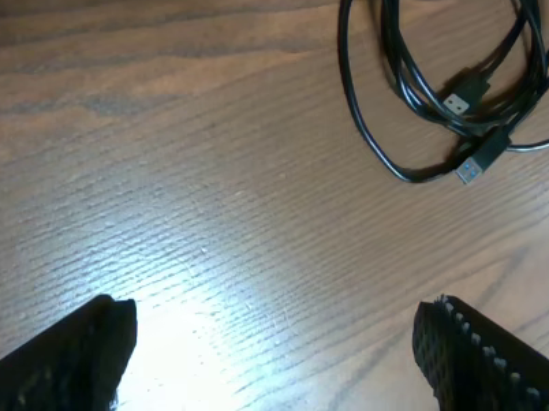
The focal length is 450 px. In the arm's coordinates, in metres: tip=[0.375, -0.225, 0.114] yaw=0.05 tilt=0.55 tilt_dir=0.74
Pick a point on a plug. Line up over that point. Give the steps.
Plug: pixel (475, 164)
Where the gripper would land: (162, 210)
Gap right in the picture ≈ 0.184 m
Gap up in the picture ≈ 0.016 m
Picture right, in the arm's axes = (cos(yaw), sin(yaw)) = (cos(0.05), sin(0.05)) = (0.999, 0.050)
Picture up, in the arm's axes = (-sin(yaw), cos(yaw)) = (-0.050, 0.999)
Move = gap right × picture right + gap up × picture up = 0.184 × (0.999, 0.050) + 0.016 × (-0.050, 0.999) = (0.183, 0.025) m
New position = tip + move = (0.375, -0.225) + (0.183, 0.025) = (0.558, -0.200) m
Distance to move = √(0.183² + 0.025²) = 0.185 m
Already lined up (within 0.02 m)? 0.185 ≥ 0.02, so no
